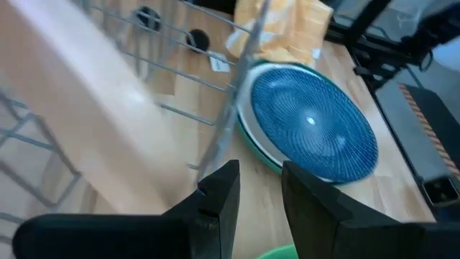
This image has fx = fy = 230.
Operator: hmm, the blue plate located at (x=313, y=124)... left of my hand or right?
Robot: right
Operator: Shift the hand to face the white paper label located at (x=221, y=67): how much over and up or down (mm)? A rough figure will do. Number only. Use signs: + is right and up.
Robot: (-31, +21)
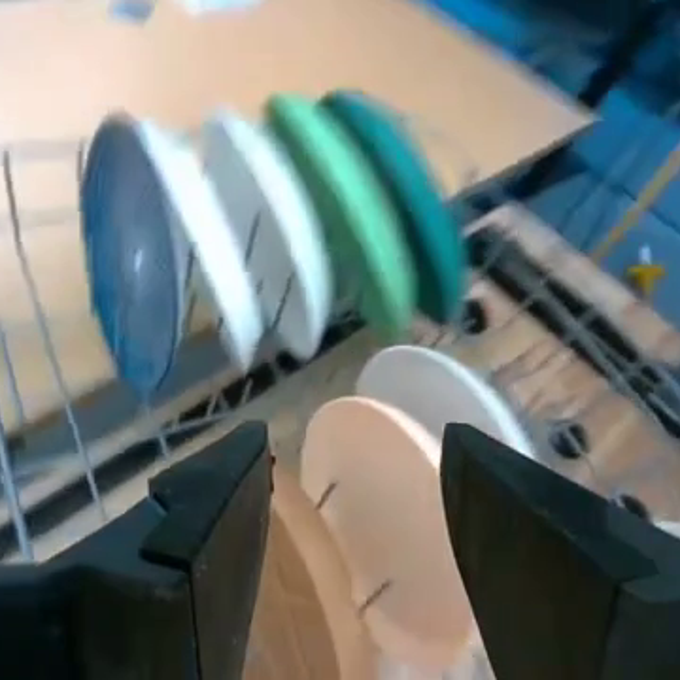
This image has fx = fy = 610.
Operator: hmm, the white plate located at (x=206, y=238)... left of my hand or right?
Robot: left
